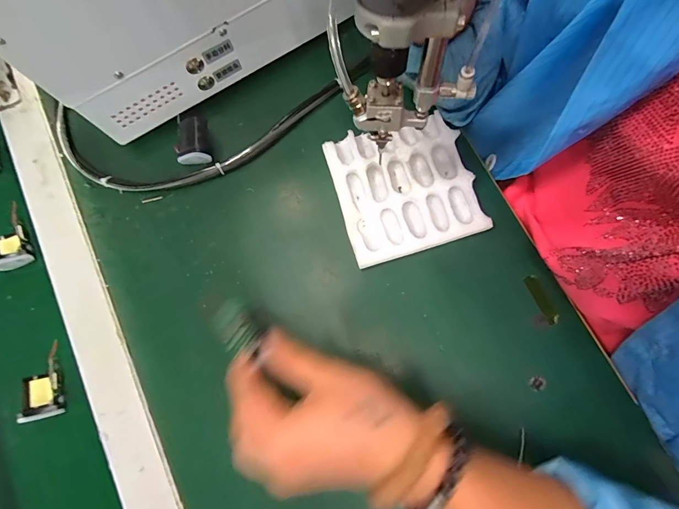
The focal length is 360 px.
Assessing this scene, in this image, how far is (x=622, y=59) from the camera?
21.3 cm

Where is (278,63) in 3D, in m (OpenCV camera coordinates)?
(-0.066, -0.208, 0.393)

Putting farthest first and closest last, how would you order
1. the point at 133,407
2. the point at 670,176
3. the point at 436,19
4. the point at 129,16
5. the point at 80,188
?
the point at 80,188
the point at 133,407
the point at 129,16
the point at 670,176
the point at 436,19

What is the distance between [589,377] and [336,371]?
0.251m

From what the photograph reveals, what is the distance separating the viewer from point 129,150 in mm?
387

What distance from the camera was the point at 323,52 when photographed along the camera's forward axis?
0.396 metres

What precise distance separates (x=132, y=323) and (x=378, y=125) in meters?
0.302

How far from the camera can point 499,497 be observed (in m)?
0.250

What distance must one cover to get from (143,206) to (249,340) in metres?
0.215

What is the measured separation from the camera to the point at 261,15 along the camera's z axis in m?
0.334

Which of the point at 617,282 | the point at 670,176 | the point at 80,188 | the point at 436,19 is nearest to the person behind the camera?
the point at 436,19

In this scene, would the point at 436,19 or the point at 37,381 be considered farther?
the point at 37,381

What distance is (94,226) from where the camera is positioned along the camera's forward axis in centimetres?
38.7

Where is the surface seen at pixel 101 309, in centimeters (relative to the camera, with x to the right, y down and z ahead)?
(-23.6, 5.5, 35.9)

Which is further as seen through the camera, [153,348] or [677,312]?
[153,348]

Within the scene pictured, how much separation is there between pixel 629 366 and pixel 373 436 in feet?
0.772

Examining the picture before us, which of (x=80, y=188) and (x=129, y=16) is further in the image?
(x=80, y=188)

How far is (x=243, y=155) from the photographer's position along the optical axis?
37.9 centimetres

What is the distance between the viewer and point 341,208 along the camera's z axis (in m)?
0.366

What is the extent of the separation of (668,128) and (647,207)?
0.182 feet

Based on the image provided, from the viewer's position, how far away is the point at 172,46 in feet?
1.040

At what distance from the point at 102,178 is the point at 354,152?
10.49 inches

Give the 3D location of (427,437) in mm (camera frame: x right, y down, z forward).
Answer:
(52, 108, 214)
